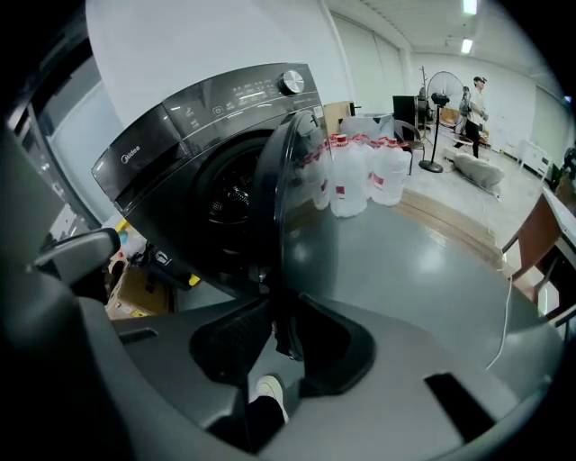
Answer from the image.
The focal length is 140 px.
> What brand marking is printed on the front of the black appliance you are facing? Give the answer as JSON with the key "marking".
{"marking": "Midea"}
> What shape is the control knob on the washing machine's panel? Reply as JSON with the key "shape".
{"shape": "round"}
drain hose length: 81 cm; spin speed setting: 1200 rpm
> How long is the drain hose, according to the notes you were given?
The drain hose is 81 cm long.
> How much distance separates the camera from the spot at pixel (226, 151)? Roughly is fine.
26 centimetres
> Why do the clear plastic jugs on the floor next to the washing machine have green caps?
The caps on the jugs are red, not green.
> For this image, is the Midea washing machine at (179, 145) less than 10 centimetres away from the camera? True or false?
false
